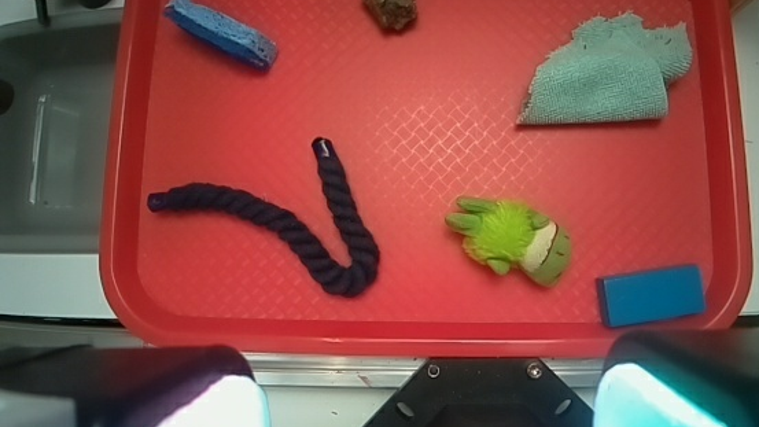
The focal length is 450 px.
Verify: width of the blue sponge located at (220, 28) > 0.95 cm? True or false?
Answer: true
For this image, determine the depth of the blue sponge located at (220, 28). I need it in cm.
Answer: 30.2 cm
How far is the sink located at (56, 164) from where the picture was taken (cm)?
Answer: 32.7 cm
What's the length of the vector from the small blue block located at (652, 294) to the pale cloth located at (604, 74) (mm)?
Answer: 147 mm
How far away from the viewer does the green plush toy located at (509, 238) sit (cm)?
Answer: 29.0 cm
